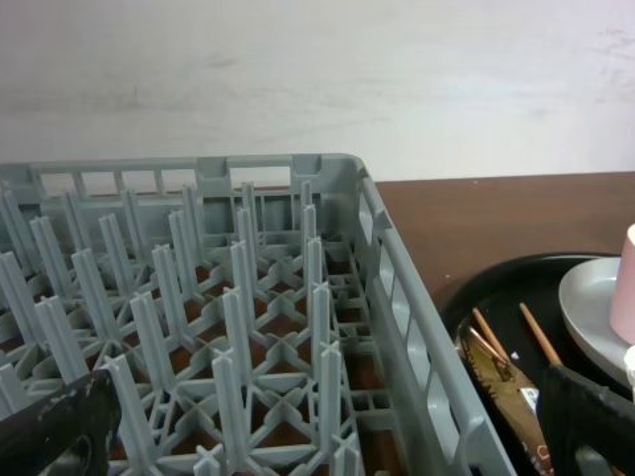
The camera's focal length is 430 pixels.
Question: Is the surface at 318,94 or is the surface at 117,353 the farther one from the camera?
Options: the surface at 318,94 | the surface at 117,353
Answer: the surface at 318,94

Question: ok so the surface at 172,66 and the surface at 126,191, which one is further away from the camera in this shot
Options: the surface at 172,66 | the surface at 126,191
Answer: the surface at 172,66

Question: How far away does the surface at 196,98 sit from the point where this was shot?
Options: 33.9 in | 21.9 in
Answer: 21.9 in

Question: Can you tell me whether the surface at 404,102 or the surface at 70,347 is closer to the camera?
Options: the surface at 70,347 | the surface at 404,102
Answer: the surface at 70,347

